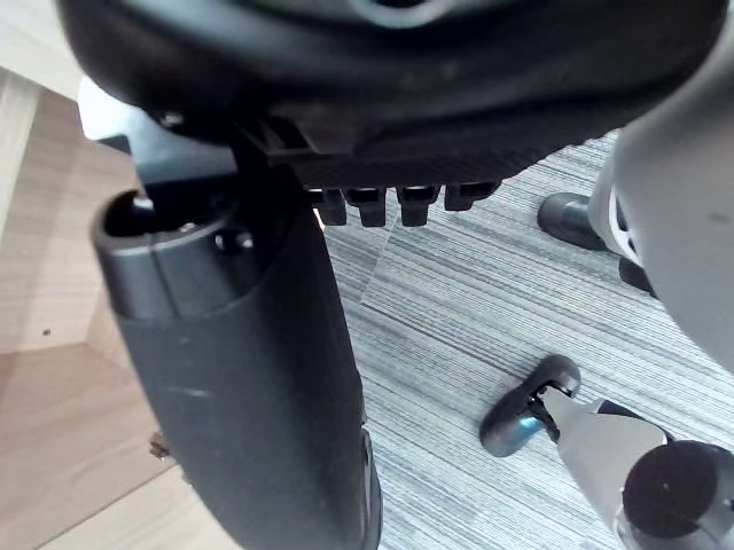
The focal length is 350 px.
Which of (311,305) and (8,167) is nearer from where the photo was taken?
(311,305)

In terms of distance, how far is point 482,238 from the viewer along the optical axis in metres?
0.58

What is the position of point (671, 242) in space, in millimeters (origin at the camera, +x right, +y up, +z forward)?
(118, 15, 137)

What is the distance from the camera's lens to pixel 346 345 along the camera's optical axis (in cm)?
8.2

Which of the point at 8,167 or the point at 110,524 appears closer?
the point at 8,167

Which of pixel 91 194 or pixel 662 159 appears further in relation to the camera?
pixel 91 194

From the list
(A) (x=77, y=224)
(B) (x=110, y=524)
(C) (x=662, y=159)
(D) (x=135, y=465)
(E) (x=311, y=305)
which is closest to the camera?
(E) (x=311, y=305)

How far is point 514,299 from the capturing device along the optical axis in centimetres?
56.9

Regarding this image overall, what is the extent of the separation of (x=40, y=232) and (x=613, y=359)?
92.0cm

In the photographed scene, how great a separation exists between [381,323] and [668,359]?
0.44 meters

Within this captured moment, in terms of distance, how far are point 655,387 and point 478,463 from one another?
29.5 cm

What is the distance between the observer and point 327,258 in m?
0.08

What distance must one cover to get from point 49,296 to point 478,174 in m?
0.77

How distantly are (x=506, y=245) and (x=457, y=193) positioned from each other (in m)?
0.50

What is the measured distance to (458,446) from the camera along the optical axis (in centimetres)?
59.0

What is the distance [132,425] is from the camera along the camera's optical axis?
20.96 inches

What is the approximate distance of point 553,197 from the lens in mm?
544

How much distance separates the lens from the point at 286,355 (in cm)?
6.0

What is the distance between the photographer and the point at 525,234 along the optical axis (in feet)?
1.86

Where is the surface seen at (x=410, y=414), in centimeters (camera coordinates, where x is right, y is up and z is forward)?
(6.2, -23.8, 60.9)

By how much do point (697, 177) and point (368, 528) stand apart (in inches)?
6.18

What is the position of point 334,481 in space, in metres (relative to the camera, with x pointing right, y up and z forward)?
(-0.009, -0.047, 0.080)

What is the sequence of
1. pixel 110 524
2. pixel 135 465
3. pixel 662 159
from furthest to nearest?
pixel 135 465 → pixel 110 524 → pixel 662 159
